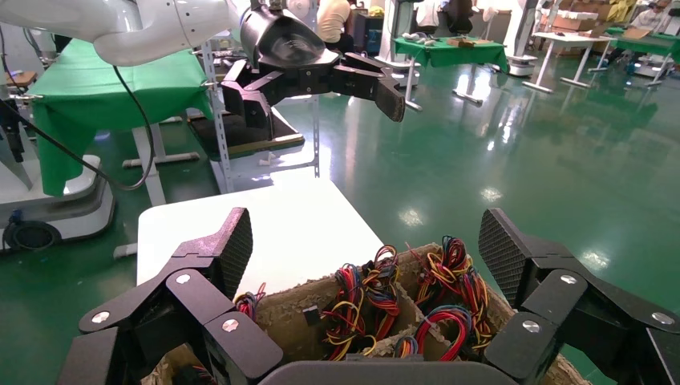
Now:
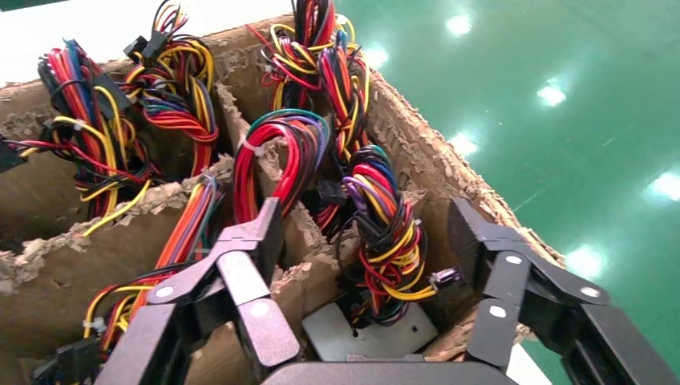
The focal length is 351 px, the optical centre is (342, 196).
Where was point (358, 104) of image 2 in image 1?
[483, 303]
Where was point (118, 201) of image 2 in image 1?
[349, 346]
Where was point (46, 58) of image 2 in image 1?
[342, 274]
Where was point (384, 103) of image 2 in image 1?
[493, 302]
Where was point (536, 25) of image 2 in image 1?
[565, 206]
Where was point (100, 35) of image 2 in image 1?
[257, 219]
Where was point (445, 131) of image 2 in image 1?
hidden
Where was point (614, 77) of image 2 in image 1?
[649, 255]
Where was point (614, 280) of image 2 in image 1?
out of view
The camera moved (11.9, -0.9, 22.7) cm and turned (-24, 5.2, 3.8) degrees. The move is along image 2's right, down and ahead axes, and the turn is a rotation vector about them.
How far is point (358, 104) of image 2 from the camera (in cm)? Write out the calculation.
In image 1: (483, 303)
Lens distortion: small
Corrected for the turn = (483, 303) rotated by (24, -5.2, -3.8) degrees = (445, 144)
Parallax in x = 445 - 358 = 87 px
Pixels from centre = 445 - 342 = 103 px
Depth = (focal length × move right - pixels from centre × move ahead) / parallax = (351 × 11.9 - 103 × 22.7) / 87 = (4176.9 - 2338.1) / 87 = 1838.8 / 87 = 21.1 cm
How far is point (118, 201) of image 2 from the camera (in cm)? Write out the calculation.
In image 1: (349, 346)
Lens distortion: small
Corrected for the turn = (349, 346) rotated by (24, -5.2, -3.8) degrees = (322, 191)
Parallax in x = 322 - 118 = 204 px
Pixels from centre = 322 - 342 = -20 px
Depth = (focal length × move right - pixels from centre × move ahead) / parallax = (351 × 11.9 - (-20) × 22.7) / 204 = (4176.9 - (-454)) / 204 = 4630.9 / 204 = 22.7 cm
